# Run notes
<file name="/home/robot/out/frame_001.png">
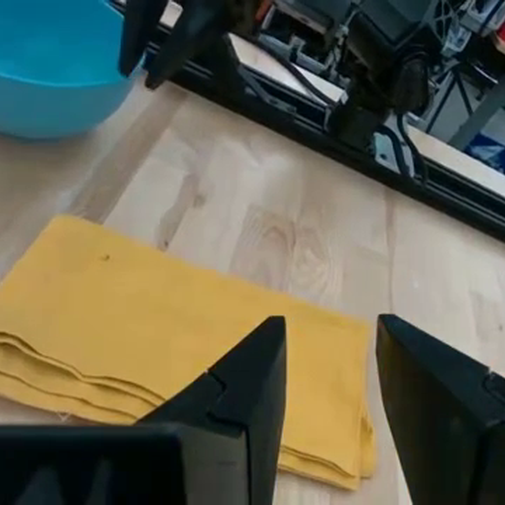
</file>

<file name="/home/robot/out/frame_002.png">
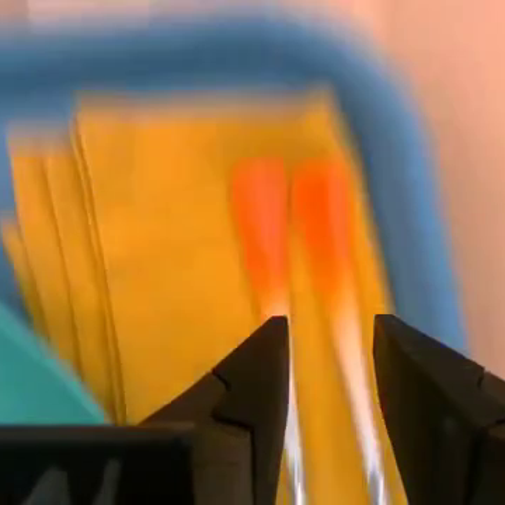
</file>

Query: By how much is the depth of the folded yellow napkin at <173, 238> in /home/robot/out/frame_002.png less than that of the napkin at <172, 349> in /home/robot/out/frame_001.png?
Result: 10.1 centimeters
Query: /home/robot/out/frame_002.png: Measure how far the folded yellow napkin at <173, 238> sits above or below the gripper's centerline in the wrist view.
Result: 0.4 centimeters up
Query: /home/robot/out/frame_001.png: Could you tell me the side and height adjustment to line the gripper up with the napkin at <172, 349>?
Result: 7.7 centimeters to the left / 8.9 centimeters down
